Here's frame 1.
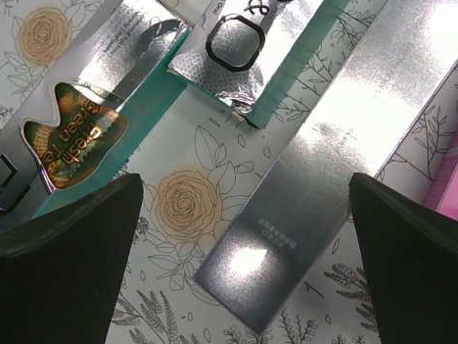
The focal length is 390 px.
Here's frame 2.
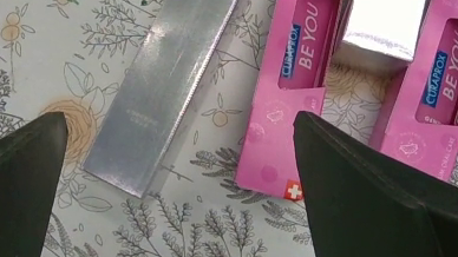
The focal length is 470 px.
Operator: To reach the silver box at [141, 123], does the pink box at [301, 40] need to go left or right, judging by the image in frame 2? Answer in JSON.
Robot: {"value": "left"}
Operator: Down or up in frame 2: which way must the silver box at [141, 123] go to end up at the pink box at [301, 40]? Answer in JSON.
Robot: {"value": "up"}
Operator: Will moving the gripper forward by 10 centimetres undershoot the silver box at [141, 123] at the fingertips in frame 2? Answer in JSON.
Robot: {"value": false}
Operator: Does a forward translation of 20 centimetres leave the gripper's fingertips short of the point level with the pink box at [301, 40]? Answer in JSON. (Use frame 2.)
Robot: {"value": false}
